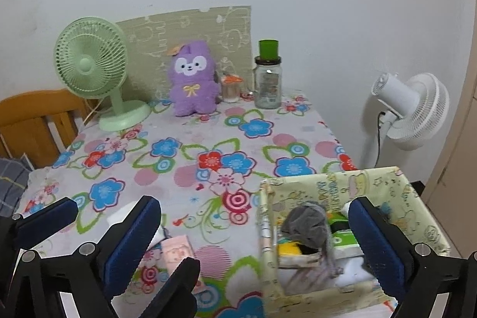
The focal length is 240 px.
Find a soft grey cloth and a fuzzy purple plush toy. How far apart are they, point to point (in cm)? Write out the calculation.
Soft grey cloth: pixel (308, 225), depth ≈ 24.7 cm
Fuzzy purple plush toy: pixel (193, 79), depth ≈ 61.7 cm
Difference in the image plane ≈ 33.3 cm
Depth difference = 61.7 - 24.7 = 37.0 cm
Distance = √(difference in the image plane² + depth difference²) = √(33.3² + 37.0²) = 49.8 cm
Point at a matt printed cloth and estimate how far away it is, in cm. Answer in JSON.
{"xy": [179, 146], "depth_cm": 51.4}
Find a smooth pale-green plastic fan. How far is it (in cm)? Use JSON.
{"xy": [92, 65], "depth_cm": 44.6}
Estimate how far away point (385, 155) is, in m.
1.016
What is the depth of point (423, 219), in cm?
21.2
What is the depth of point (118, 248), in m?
0.069
